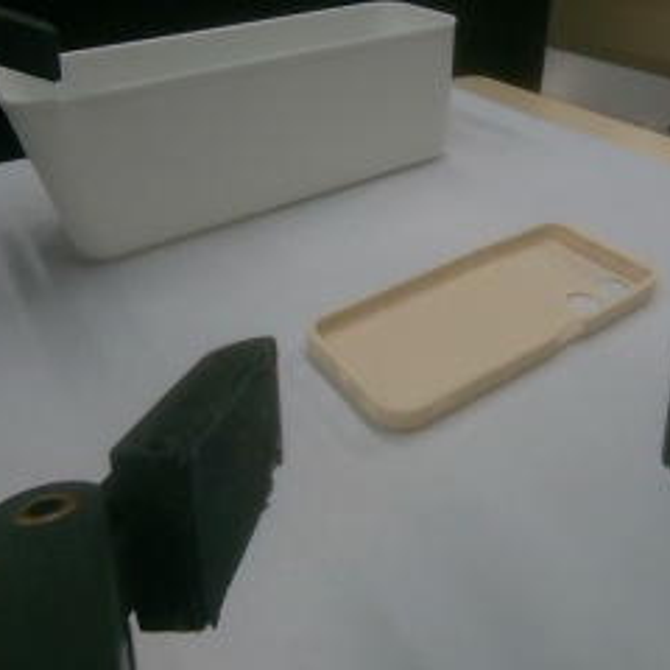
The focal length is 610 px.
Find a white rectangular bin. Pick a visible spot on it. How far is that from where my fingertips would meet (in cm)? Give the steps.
Where the fingertips would meet: at (468, 370), depth ~ 11.2 cm
White rectangular bin: at (194, 129), depth ~ 33.5 cm
Forward = object depth - fingertip depth = 33.5 - 11.2 = 22.3 cm
Right of the fingertips ~ -13.4 cm
Down from the fingertips ~ -12.0 cm
Straight-line distance = sqrt(forward**2 + right**2 + down**2) = sqrt(22.3**2 + (-13.4)**2 + (-12.0)**2) = 28.7 cm
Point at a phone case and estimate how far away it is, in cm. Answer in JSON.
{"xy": [448, 333], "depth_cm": 29.4}
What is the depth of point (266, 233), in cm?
37.6
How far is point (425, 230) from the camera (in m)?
0.37
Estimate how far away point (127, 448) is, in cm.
6.5
